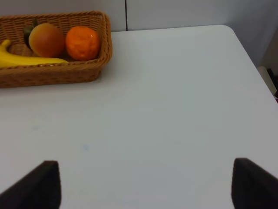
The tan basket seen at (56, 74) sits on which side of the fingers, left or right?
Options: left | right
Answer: left
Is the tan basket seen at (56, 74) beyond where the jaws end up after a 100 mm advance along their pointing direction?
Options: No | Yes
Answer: Yes
